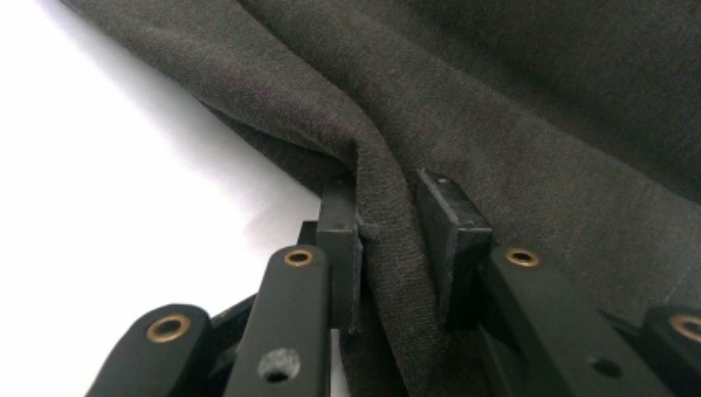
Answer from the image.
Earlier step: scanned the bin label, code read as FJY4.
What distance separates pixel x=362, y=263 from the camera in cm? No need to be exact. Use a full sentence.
Pixel x=362, y=263 lies at roughly 9 cm from the camera.

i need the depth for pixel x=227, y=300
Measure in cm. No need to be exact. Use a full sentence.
The distance between the lens and pixel x=227, y=300 is 10 cm.

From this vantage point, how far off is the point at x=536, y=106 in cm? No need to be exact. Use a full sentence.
The point at x=536, y=106 sits 11 cm from the camera.

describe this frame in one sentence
A black two-jaw gripper straddles a fold of dark fabric lying on a white surface.

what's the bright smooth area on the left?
a white surface

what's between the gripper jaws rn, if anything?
A fold of dark grey fabric is between the jaws.

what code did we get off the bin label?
The bin label code was FJY4.

